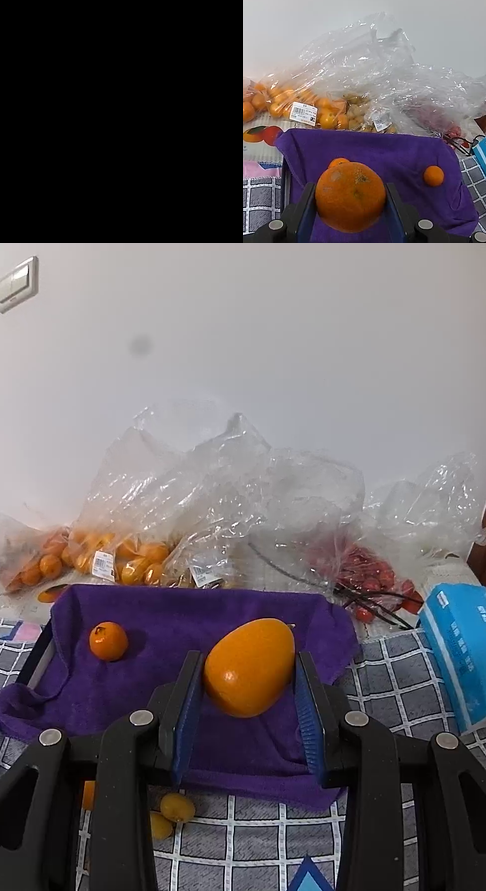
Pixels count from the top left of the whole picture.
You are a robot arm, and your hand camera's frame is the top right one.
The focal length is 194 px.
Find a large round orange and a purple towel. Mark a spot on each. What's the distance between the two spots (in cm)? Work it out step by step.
Large round orange: at (350, 197), depth ≈ 9.5 cm
Purple towel: at (385, 147), depth ≈ 36.8 cm
Gap across the image ≈ 6.9 cm
Depth gap = 36.8 − 9.5 = 27.3 cm
Distance = √(gap across the image² + depth gap²) = √(6.9² + 27.3²) = 28.2 cm
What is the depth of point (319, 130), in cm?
33.3
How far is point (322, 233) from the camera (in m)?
0.25
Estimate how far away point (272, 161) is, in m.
0.31
